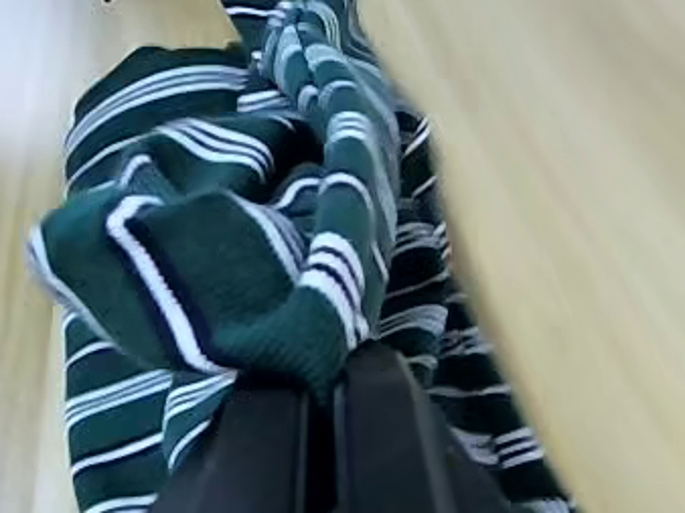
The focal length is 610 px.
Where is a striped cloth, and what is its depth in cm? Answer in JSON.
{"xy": [248, 222], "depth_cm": 9.5}
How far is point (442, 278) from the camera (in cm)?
19.6
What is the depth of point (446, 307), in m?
0.18
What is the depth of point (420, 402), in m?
0.07
